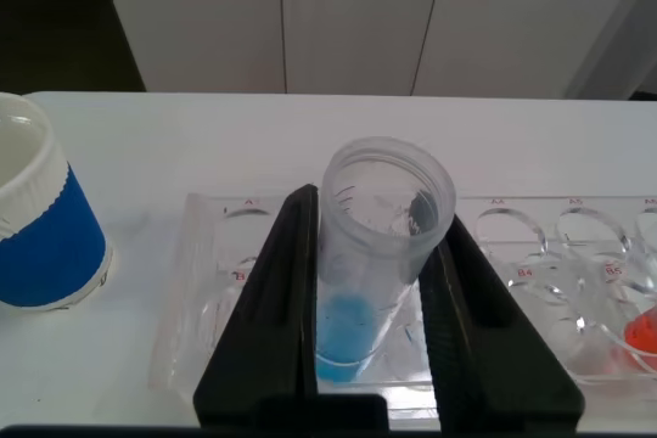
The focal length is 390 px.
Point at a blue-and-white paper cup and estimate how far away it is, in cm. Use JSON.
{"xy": [11, 200], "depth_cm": 15.1}
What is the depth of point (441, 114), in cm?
32.6
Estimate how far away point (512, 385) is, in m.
0.07
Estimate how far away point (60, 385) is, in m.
0.19
